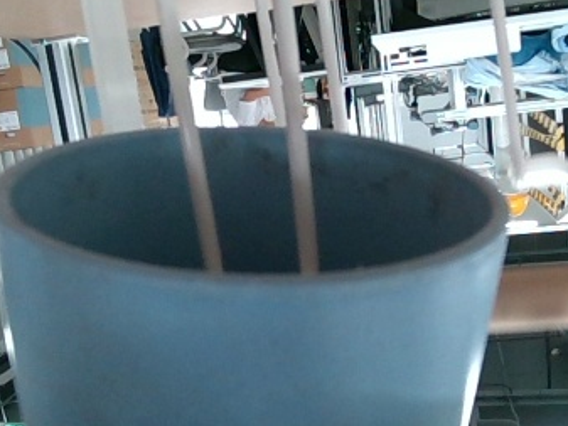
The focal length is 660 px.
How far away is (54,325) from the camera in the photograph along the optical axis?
0.295ft

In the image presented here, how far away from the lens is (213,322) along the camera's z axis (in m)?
0.083

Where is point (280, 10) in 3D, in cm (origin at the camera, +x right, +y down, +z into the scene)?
(-0.1, -4.3, 14.0)

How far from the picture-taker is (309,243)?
0.140m

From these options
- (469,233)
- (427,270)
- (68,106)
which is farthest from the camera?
(68,106)

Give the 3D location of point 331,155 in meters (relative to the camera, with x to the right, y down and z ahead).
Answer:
(0.010, -0.012, 0.136)

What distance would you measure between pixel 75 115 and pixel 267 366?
0.841 m

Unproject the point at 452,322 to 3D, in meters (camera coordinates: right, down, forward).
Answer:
(0.023, 0.015, 0.090)

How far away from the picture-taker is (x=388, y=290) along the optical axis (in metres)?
0.084

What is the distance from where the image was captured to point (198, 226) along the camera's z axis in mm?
143

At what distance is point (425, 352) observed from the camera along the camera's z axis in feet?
0.295

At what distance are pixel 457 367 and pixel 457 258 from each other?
0.063 feet

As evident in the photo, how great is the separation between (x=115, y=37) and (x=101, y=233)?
49 millimetres

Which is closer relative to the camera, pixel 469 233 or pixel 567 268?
pixel 469 233

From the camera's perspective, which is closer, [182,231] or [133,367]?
[133,367]

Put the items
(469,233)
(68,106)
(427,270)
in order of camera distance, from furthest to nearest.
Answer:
(68,106) > (469,233) > (427,270)

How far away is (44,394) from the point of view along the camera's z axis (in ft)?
0.322

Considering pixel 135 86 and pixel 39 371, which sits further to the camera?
pixel 135 86

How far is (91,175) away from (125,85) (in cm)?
3.6

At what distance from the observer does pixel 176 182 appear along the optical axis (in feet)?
0.454

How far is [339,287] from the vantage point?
0.082 meters

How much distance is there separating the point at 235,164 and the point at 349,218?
0.088 feet
